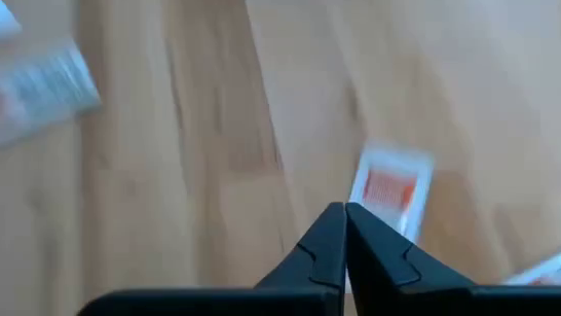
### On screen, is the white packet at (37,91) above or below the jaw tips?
In the image, the white packet at (37,91) is above the jaw tips.

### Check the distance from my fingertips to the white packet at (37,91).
My estimate: 15.5 centimeters.

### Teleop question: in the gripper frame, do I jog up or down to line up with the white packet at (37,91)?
Move the gripper up.

